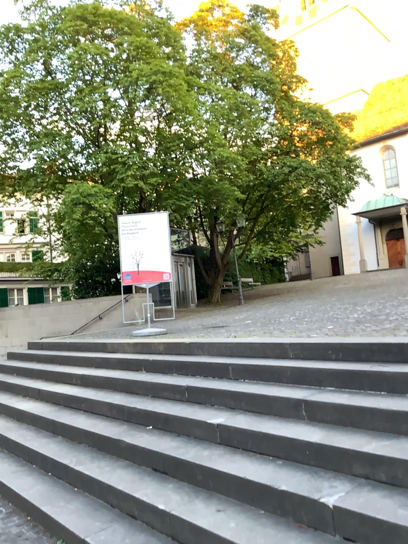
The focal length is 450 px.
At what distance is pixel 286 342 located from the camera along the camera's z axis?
12.8 ft

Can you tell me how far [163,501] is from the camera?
2.69m

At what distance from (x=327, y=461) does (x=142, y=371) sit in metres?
2.66

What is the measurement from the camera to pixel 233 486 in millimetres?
2627

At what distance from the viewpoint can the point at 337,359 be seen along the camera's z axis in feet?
11.3

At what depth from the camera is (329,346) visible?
3.59 metres

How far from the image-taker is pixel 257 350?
4.12m

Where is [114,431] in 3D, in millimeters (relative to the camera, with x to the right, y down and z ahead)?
(-762, 1425, 3889)

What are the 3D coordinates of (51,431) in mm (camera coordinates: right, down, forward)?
(-1483, 1612, 4398)

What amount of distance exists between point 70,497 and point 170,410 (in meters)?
0.97

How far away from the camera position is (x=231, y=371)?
158 inches

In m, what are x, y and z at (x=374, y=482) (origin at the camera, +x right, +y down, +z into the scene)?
(0.87, 1.10, 2.29)

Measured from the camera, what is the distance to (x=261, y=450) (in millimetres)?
2879

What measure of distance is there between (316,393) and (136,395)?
1.93m

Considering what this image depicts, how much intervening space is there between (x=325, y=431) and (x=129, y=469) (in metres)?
1.49

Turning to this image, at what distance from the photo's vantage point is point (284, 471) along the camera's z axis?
100 inches
